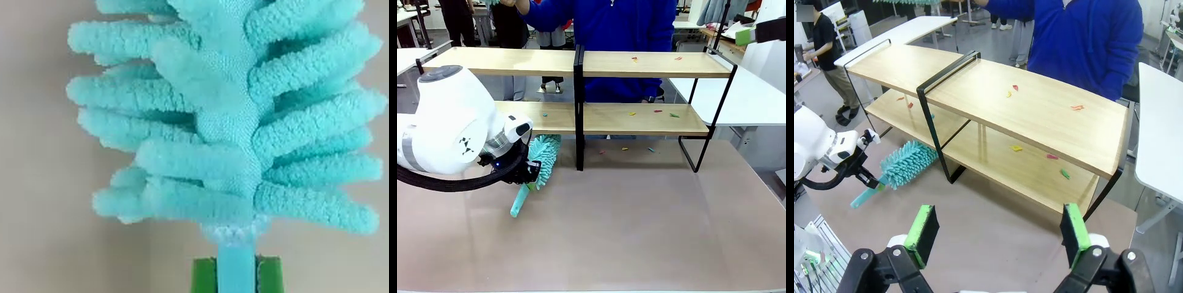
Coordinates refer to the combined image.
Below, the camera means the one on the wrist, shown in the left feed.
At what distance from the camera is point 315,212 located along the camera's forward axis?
11.8cm

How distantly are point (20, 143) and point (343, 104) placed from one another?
160 mm

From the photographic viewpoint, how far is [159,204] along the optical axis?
120 mm

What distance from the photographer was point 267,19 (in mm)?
110

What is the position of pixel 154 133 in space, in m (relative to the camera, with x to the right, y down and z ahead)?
(-0.010, -0.003, 0.123)

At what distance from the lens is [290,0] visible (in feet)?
0.35

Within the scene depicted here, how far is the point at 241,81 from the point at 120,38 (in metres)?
0.03

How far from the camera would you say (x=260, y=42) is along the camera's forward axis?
11.3 centimetres

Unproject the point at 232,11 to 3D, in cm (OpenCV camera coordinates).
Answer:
(0.8, -3.1, 11.0)

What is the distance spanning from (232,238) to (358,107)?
0.148ft

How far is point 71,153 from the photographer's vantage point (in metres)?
0.23

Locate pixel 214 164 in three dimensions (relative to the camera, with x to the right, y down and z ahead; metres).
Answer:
(0.005, 0.004, 0.115)

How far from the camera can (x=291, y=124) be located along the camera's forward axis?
0.12 metres

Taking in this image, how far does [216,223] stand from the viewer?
120 mm

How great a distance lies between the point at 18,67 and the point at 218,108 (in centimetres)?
14.0

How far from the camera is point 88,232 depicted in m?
0.23

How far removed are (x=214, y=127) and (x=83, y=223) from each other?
0.14m
